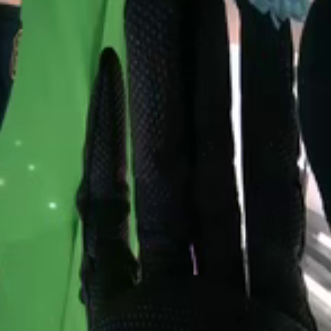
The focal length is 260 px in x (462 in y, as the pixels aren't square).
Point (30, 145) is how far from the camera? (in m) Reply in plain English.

Somewhere near 1.19 meters.

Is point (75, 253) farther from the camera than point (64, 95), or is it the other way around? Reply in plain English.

Point (75, 253), it's more distant.

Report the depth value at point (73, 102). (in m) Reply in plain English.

Approximately 1.26 meters.

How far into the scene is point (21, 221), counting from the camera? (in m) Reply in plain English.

1.24 meters or so.

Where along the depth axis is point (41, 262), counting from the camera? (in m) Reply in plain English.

About 1.33 meters.

